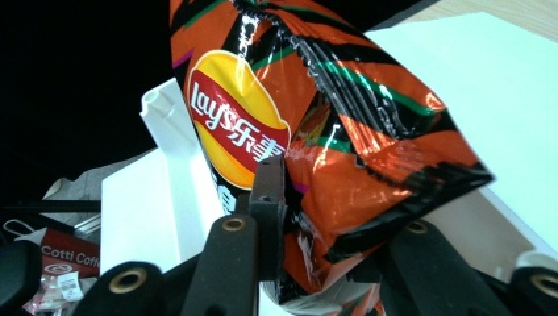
Verify: the small red packet at [62, 257] has smaller depth from the camera than point [142, 152]. Answer in JSON.
Answer: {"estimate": true}
Please tell me the depth of point [177, 158] as seen from the camera. Report lengths in centimetres. Answer in JSON.
Answer: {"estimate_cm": 32.2}
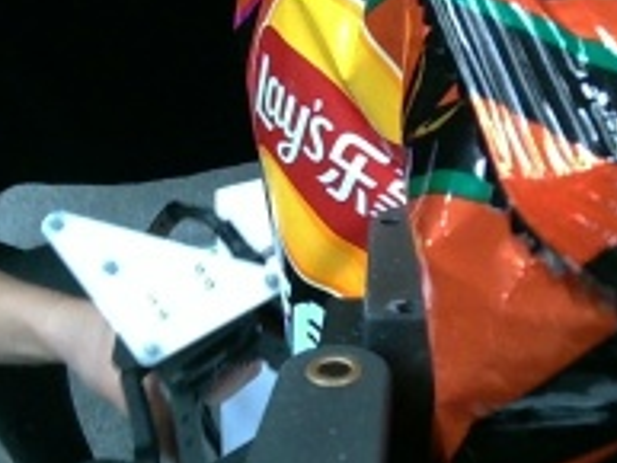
Verify: point [225, 343] has smaller depth from the camera than point [14, 138]. Answer in JSON.
Answer: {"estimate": true}
Please tell me the depth of point [11, 202] as seen from the camera. Report lengths in centimetres. Answer in JSON.
Answer: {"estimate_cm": 169.2}
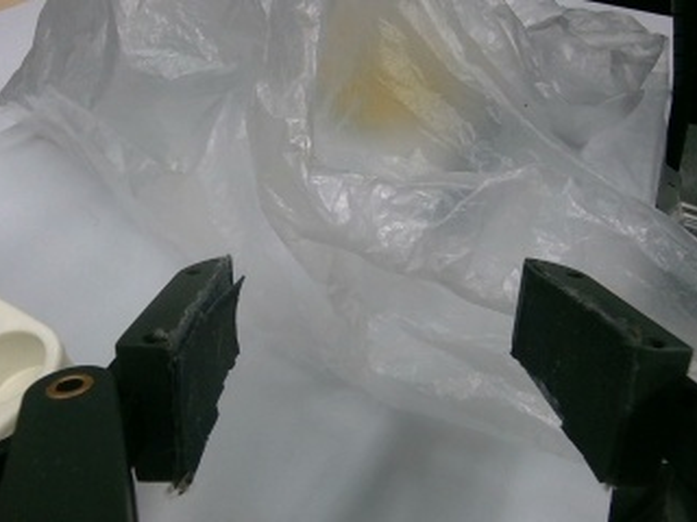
Verify: point [645, 427] has smaller depth from the camera than point [515, 477]. Answer in JSON.
Answer: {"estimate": true}
Please tell me the depth of point [184, 316] as seen from the camera. Report lengths in centimetres. Answer in JSON.
Answer: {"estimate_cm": 6.9}
